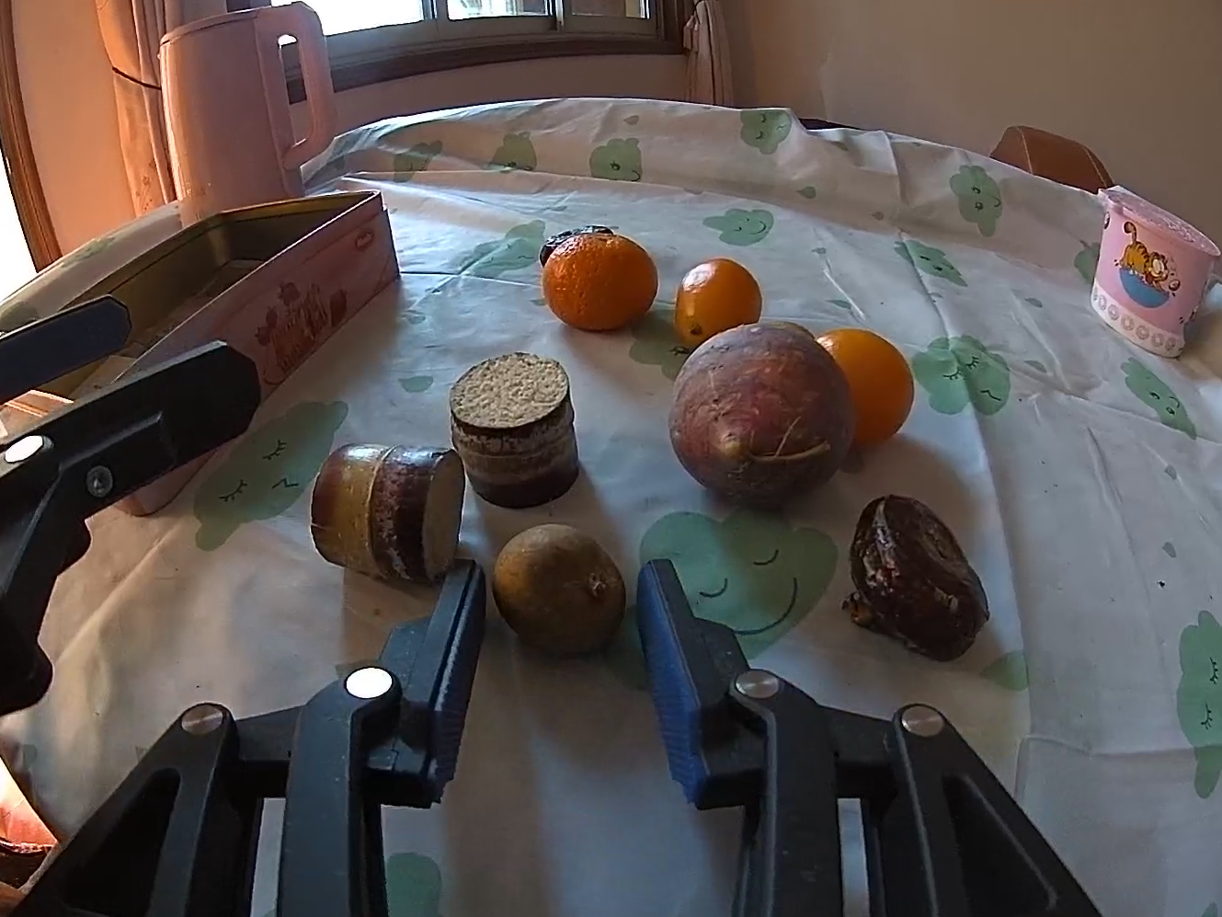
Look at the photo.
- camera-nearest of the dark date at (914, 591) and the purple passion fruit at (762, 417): dark date
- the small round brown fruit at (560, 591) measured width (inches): 1
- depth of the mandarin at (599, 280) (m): 0.21
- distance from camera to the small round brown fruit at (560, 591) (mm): 107
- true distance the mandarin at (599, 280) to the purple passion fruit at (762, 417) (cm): 11
